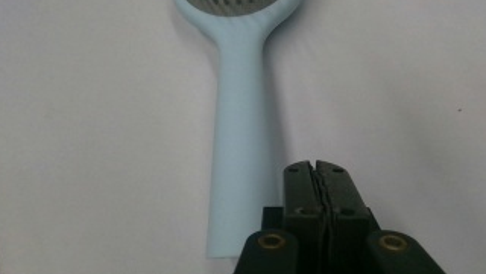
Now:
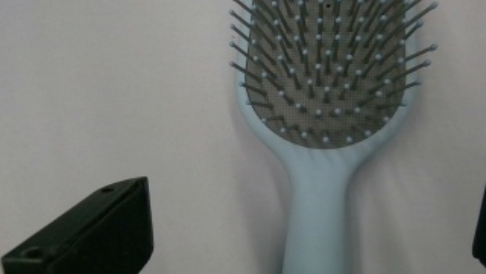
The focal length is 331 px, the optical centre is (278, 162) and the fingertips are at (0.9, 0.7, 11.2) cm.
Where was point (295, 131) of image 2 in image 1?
[216, 6]
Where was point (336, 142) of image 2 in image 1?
[249, 9]
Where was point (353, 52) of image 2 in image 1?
out of view
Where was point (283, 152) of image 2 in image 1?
[208, 25]
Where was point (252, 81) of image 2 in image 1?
out of view
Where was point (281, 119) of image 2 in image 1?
out of view
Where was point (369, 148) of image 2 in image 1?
[276, 11]
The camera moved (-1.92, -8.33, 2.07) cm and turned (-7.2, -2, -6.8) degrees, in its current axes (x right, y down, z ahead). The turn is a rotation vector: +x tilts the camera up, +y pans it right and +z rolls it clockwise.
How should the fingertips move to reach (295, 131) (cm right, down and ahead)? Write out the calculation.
In image 1: (216, 6)
Lens distortion: small
With the camera's turn undone = (216, 6) rotated by (7.2, 2, 6.8) degrees = (247, -53)
Disparity in y = -53 - 131 = -184 px
Pixels from centre = -53 - 162 = -215 px
Depth = (focal length × move down - pixels from centre × move ahead) / disparity = (331 × (-8.33) - (-215) × 2.07) / (-184) = (-2757.23 - (-445.05)) / (-184) = -2312.18 / (-184) = 12.6 cm
Right of the camera = (x - centre x) × depth / focal length = (295 - 278) × 12.6 / 331 = 0.6 cm
Down from the camera = (y - centre y) × depth / focal length = (131 - 162) × 12.6 / 331 = -1.2 cm
From the fingertips = (right, down, depth) - fingertips = (0.6, -1.2, 12.6) - (0.9, 0.7, 11.2) = (-0.3, -1.9, 1.4) cm
Would the fingertips close on that exact spot? no
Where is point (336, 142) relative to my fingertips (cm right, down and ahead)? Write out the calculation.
In image 1: (249, 9)
Lens distortion: small
With the camera's turn undone = (249, 9) rotated by (7.2, 2, 6.8) degrees = (281, -46)
Disparity in y = -46 - 142 = -188 px
Pixels from centre = -46 - 162 = -208 px
Depth = (focal length × move down - pixels from centre × move ahead) / disparity = (331 × (-8.33) - (-208) × 2.07) / (-188) = (-2757.23 - (-430.56)) / (-188) = -2326.67 / (-188) = 12.4 cm
Right of the camera = (x - centre x) × depth / focal length = (336 - 278) × 12.4 / 331 = 2.2 cm
Down from the camera = (y - centre y) × depth / focal length = (142 - 162) × 12.4 / 331 = -0.7 cm
From the fingertips = (right, down, depth) - fingertips = (2.2, -0.7, 12.4) - (0.9, 0.7, 11.2) = (1.3, -1.4, 1.2) cm
Would the fingertips close on that exact spot? no
